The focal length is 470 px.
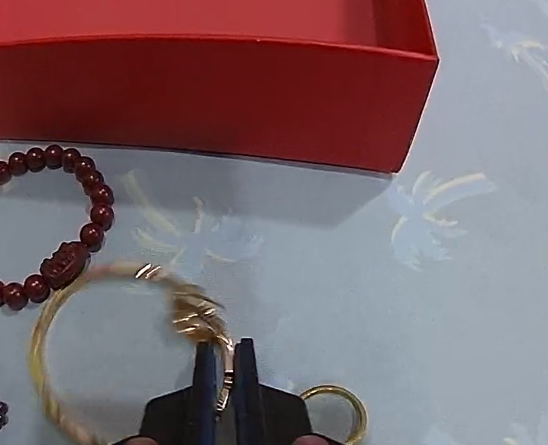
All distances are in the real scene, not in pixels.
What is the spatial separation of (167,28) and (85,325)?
145 millimetres

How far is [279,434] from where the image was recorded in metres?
0.084

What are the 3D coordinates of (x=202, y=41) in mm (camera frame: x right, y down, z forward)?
(-18, -49, 120)

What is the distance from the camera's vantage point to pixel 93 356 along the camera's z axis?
0.125 meters

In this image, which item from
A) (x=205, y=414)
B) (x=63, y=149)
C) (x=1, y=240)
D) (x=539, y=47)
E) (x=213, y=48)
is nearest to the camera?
(x=205, y=414)

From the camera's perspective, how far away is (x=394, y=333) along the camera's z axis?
13.2cm

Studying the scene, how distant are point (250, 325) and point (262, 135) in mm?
61

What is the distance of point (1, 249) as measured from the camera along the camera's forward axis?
14.3cm

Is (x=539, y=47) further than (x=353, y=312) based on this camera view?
Yes

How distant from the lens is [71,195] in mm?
155

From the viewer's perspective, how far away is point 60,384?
0.120 m

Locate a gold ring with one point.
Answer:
(334, 412)

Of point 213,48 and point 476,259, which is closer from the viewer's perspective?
point 213,48

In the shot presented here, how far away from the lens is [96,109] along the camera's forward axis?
0.483ft

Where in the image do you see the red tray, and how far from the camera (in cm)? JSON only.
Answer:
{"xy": [149, 98], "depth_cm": 14.1}

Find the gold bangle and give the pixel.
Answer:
(104, 340)

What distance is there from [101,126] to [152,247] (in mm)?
48

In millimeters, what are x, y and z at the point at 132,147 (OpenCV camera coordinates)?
(-52, -28, 166)

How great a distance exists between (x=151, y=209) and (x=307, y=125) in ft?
0.190

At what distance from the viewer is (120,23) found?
210mm
